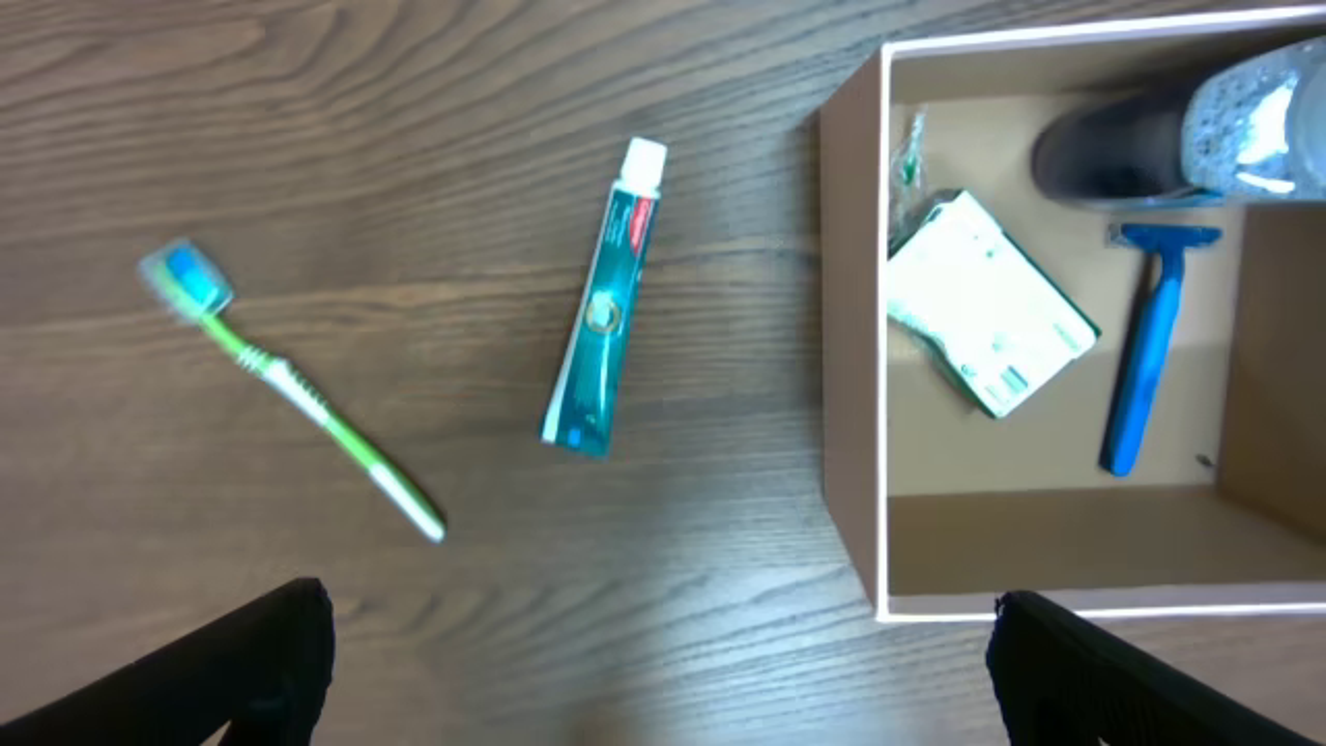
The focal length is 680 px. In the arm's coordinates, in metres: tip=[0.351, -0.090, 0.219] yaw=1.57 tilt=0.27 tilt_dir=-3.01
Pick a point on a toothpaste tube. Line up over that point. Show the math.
Toothpaste tube: at (577, 421)
Spot straight below the gripper: (681, 354)
Gap right in the picture ≈ -0.048 m
Gap up in the picture ≈ -0.031 m
Picture right, in the arm's axes = (cos(yaw), sin(yaw)) = (cos(1.57), sin(1.57)) = (0.001, 1.000)
Picture up, in the arm's axes = (-sin(yaw), cos(yaw)) = (-1.000, 0.001)
Move = gap right × picture right + gap up × picture up = -0.048 × (0.001, 1.000) + (-0.031) × (-1.000, 0.001) = (0.031, -0.048) m
New position = tip + move = (0.351, -0.090) + (0.031, -0.048) = (0.382, -0.138) m
Length of the move = √(0.031² + (-0.048)²) = 0.057 m
Lined up before the move (within 0.02 m)? 0.057 ≥ 0.02, so no
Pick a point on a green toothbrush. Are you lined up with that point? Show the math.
Green toothbrush: at (181, 276)
Spot straight below the gripper: (681, 354)
Gap right in the picture ≈ -0.233 m
Gap up in the picture ≈ 0.035 m
Picture right, in the arm's axes = (cos(yaw), sin(yaw)) = (cos(1.57), sin(1.57)) = (0.001, 1.000)
Picture up, in the arm's axes = (-sin(yaw), cos(yaw)) = (-1.000, 0.001)
Move = gap right × picture right + gap up × picture up = -0.233 × (0.001, 1.000) + 0.035 × (-1.000, 0.001) = (-0.035, -0.233) m
New position = tip + move = (0.351, -0.090) + (-0.035, -0.233) = (0.316, -0.323) m
Length of the move = √((-0.035)² + (-0.233)²) = 0.236 m
Lined up (within 0.02 m)? 0.236 ≥ 0.02, so no
